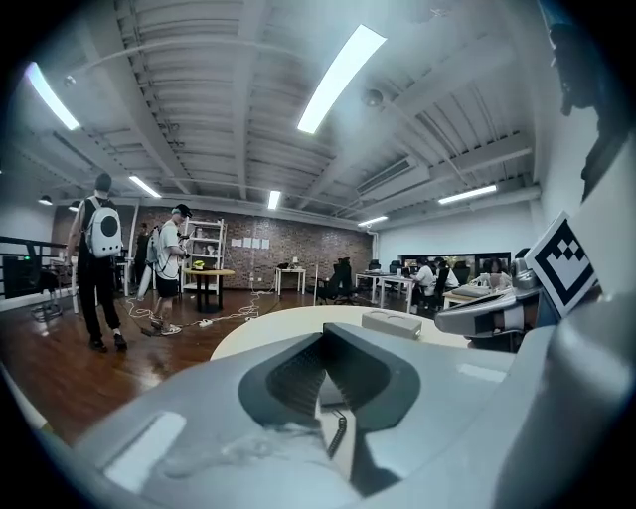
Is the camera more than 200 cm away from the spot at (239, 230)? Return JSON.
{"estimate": true}
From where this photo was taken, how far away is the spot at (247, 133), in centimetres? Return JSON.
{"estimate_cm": 185.3}
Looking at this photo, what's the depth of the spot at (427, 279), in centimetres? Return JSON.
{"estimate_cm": 241.8}
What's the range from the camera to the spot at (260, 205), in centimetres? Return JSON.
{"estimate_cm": 395.4}
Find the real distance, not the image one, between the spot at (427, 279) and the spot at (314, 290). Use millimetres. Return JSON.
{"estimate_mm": 2116}
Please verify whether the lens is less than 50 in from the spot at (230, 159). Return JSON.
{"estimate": false}
